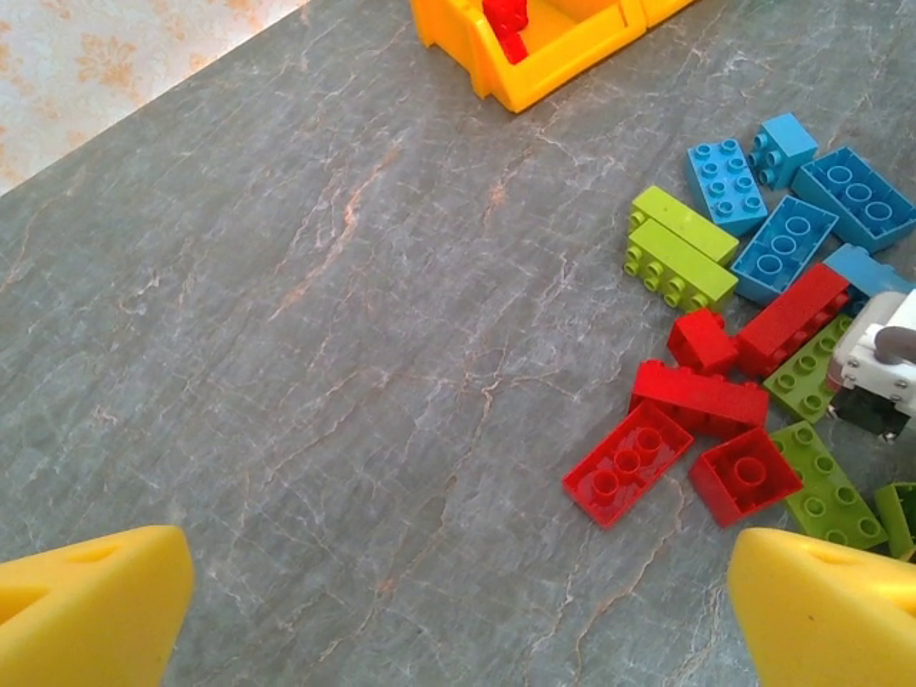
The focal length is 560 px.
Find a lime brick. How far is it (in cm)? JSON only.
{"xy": [669, 265], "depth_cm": 32.1}
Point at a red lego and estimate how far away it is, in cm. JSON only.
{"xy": [647, 442], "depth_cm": 29.4}
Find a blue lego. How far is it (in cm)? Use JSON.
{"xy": [837, 182], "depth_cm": 33.0}
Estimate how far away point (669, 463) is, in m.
0.28
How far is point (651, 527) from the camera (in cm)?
29.1
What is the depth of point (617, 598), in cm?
28.0
